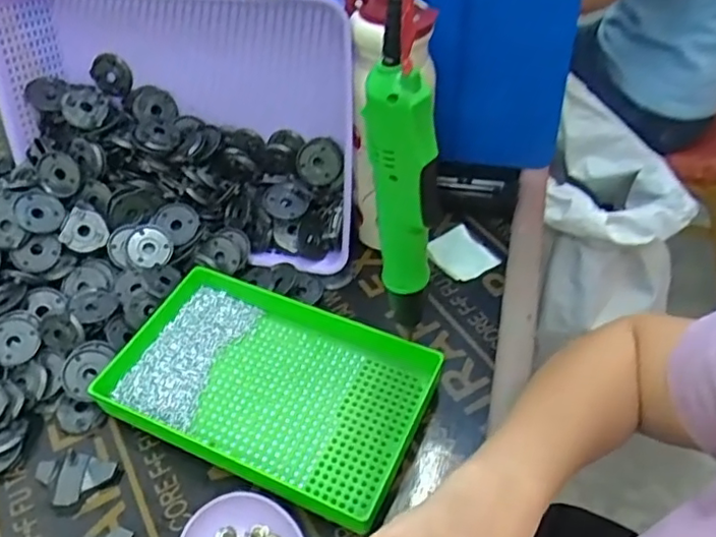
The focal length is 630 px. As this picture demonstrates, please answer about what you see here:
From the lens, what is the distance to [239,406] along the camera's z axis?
50.7 centimetres

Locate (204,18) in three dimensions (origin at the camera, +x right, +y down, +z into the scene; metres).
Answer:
(-0.141, -0.229, 0.579)

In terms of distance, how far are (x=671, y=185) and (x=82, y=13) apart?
83.0 centimetres

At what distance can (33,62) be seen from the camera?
23.49 inches

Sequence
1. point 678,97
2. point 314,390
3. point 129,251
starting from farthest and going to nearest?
1. point 678,97
2. point 129,251
3. point 314,390

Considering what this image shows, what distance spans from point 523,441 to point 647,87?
31.56 inches

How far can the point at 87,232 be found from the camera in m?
0.581

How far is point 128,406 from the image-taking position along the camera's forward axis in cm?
50.4

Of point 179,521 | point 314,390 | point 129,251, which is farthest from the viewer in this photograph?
point 129,251

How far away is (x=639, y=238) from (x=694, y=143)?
263mm

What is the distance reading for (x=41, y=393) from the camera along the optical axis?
523 millimetres

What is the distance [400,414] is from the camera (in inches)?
19.46

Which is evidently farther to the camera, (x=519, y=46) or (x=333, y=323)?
(x=519, y=46)

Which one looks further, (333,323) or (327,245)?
(327,245)

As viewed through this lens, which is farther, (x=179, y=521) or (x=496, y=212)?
(x=496, y=212)

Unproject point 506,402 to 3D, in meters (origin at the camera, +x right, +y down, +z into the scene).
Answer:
(0.120, 0.108, 0.510)

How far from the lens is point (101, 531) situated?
0.456 meters

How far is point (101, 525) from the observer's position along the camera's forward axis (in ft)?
1.505

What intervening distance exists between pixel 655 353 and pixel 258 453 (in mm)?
296

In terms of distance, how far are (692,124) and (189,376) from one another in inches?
36.08

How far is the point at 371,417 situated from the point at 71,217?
32.8 cm

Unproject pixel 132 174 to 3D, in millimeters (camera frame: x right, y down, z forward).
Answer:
(-221, -92, 619)

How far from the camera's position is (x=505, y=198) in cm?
64.0
